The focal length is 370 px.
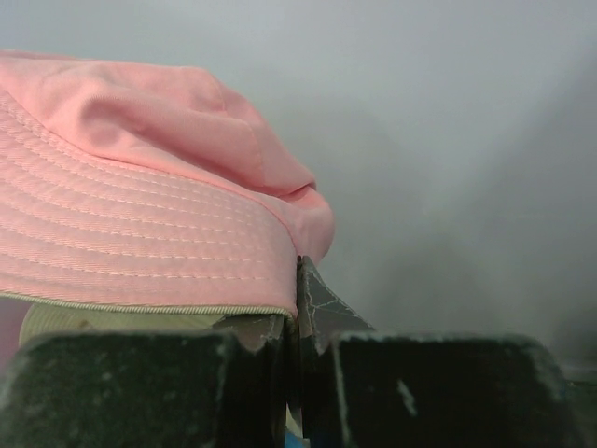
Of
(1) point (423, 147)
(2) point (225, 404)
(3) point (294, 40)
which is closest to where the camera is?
(2) point (225, 404)

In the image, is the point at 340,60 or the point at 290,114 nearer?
the point at 340,60

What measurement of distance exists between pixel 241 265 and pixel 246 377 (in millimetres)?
75

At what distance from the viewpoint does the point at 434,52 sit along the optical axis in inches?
12.43

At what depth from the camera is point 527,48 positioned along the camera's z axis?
0.973 ft

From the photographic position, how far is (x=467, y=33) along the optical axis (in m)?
0.300

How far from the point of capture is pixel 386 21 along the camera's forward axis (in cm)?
30.9

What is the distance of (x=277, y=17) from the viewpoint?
330mm

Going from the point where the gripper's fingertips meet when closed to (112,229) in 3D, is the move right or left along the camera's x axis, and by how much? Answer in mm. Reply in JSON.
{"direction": "left", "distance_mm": 60}

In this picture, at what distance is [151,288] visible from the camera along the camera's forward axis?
10.5 cm

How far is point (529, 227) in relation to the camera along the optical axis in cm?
40.2

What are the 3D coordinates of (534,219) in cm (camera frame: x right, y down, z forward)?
(25.9, -0.6, 39.5)

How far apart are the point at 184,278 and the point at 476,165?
1.145 ft

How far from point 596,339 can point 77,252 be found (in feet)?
2.064

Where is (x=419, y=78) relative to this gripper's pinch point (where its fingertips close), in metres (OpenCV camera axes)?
(0.113, -0.151, 0.183)

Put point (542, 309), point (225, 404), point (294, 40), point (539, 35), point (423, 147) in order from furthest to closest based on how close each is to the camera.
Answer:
point (542, 309) → point (423, 147) → point (294, 40) → point (539, 35) → point (225, 404)

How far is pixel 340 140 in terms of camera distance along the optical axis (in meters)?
0.394

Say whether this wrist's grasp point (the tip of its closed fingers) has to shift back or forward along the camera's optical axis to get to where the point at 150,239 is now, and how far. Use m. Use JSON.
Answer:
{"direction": "back", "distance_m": 0.030}

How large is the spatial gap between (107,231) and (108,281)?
0.067ft

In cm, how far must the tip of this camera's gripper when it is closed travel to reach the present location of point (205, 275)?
4.8

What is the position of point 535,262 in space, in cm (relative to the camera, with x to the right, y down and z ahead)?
(28.5, 4.5, 43.3)

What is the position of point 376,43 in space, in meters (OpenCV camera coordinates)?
(0.070, -0.162, 0.322)

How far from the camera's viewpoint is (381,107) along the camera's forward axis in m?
0.358

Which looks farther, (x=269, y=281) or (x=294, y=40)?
(x=294, y=40)

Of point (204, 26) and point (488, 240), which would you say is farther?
point (488, 240)

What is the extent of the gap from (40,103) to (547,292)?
0.544m

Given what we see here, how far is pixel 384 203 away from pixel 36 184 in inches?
14.12
